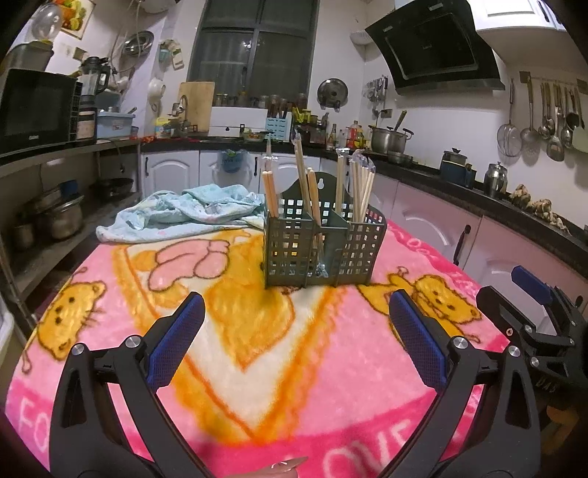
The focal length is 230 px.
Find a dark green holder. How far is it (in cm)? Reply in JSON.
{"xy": [352, 244], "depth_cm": 32.0}
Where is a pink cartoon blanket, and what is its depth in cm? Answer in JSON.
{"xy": [284, 372], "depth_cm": 19.3}
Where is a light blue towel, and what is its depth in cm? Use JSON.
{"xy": [166, 214], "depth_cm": 44.6}
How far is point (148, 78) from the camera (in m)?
1.165
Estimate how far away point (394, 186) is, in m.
0.814
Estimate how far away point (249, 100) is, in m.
1.753
